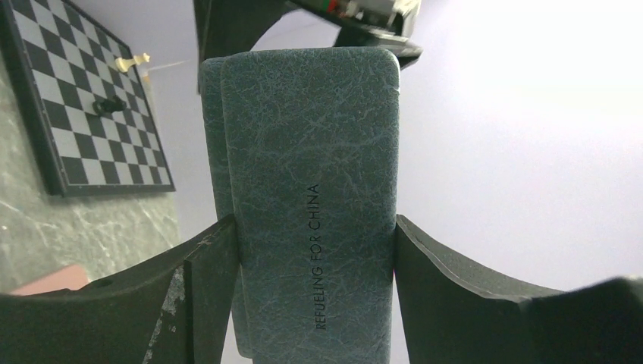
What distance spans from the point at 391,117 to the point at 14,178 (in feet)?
1.349

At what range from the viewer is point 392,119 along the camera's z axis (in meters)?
0.117

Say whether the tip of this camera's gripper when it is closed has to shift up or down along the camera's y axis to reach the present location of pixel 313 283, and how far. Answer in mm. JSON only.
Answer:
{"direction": "down", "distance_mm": 24}

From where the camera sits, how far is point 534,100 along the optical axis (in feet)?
2.365

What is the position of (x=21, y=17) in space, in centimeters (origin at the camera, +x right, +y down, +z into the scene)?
(-36.7, -19.5, 39.2)

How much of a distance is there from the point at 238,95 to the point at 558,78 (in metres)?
0.844

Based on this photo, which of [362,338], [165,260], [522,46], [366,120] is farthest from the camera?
[522,46]

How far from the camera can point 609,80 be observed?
28.61 inches

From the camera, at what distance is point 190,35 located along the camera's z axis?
74.0 centimetres

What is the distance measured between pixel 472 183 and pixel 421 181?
10.6 cm

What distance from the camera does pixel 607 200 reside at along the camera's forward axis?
68.5 centimetres

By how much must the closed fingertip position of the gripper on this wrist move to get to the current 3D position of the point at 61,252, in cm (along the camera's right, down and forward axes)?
(-29.5, 6.2, 21.8)

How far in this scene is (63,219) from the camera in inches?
15.12

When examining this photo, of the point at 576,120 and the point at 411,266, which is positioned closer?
the point at 411,266

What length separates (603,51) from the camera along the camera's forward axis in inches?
29.06

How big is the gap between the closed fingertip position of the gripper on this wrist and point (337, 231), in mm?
23

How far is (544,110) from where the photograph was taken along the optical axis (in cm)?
71.7

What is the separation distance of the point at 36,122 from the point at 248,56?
1.299ft

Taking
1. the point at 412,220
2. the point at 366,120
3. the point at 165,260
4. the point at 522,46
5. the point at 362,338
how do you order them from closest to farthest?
the point at 165,260, the point at 366,120, the point at 362,338, the point at 412,220, the point at 522,46

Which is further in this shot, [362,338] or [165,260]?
[362,338]

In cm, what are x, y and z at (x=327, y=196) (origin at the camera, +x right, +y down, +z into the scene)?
(0.0, 0.6, 12.5)

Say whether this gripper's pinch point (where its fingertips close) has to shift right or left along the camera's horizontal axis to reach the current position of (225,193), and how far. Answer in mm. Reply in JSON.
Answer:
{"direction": "left", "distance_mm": 36}

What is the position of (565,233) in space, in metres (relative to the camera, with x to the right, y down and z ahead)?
(0.493, 0.111, 0.676)

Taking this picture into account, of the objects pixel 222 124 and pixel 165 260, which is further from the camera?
pixel 222 124

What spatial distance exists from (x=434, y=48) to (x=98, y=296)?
80.4cm

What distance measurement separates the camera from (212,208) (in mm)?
708

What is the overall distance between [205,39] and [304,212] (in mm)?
154
